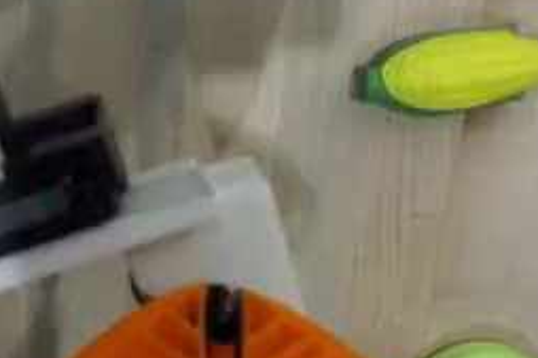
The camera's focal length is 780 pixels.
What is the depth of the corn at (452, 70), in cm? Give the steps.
True size: about 3.6 cm
Edge pixels: (449, 31), (457, 113)
Apparent size = sqrt((457 - 449)^2 + (113 - 31)^2) = 82 px
Distance from the camera = focal length * true size / apparent size = 780 * 3.6 / 82 = 34.2 cm
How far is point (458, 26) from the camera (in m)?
0.363
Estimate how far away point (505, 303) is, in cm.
41.3
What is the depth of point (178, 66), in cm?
35.5
